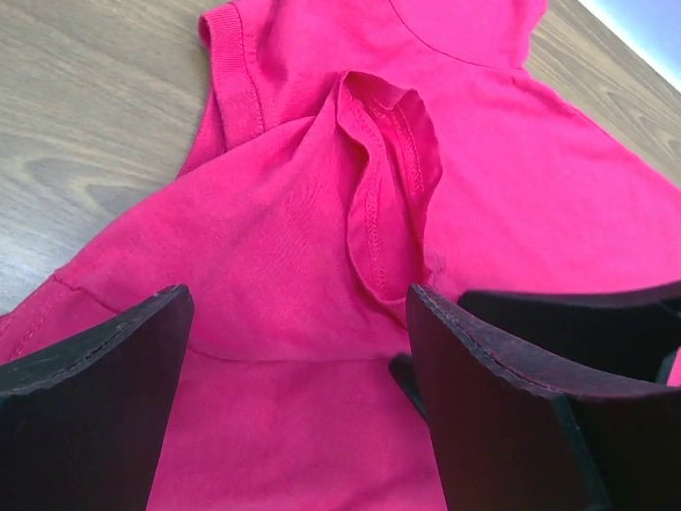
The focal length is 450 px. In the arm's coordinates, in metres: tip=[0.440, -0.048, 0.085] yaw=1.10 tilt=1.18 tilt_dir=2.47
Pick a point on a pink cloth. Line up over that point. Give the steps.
Pink cloth: pixel (380, 148)
Going straight down, the gripper lands at: (247, 310)
Gap right in the image ~ 0.067 m
Gap up in the image ~ 0.087 m
Image right, in the arm's axes = (cos(yaw), sin(yaw)) = (cos(1.10), sin(1.10)) = (0.454, 0.891)
Image up, in the arm's axes = (-sin(yaw), cos(yaw)) = (-0.891, 0.454)
Move = gap right * image right + gap up * image up = 0.067 * (0.454, 0.891) + 0.087 * (-0.891, 0.454) = (-0.047, 0.099) m
New position = tip + move = (0.440, -0.048) + (-0.047, 0.099) = (0.393, 0.051) m
Distance to move = sqrt((-0.047)**2 + 0.099**2) = 0.110 m
Lined up before the move (within 0.02 m)? 0.110 >= 0.02, so no
